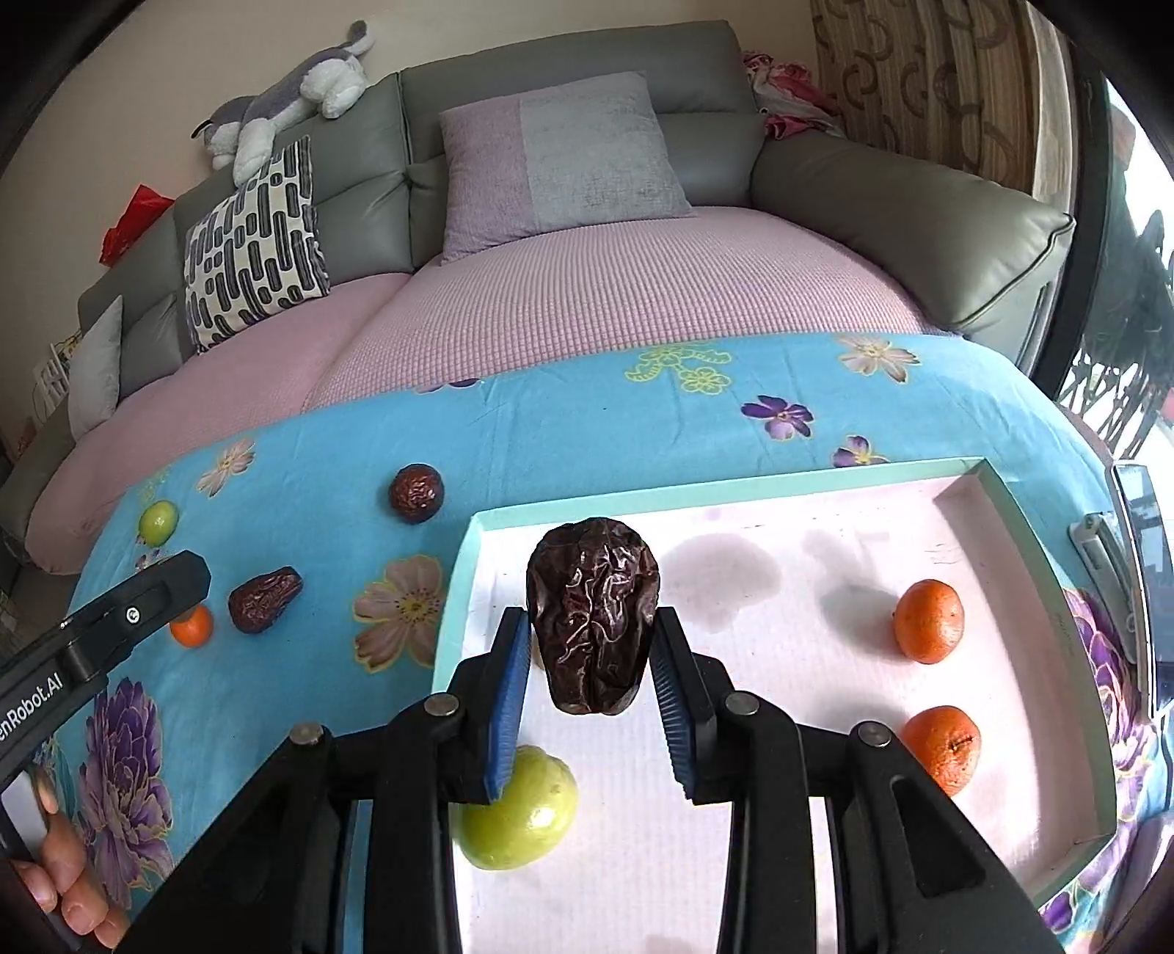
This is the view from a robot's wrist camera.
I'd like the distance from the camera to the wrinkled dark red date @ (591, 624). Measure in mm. 111 mm
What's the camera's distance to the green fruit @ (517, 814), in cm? 12 cm
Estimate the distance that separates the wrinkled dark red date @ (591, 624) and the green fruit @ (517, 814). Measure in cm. 7 cm
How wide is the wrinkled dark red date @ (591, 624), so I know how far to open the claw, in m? 0.03 m
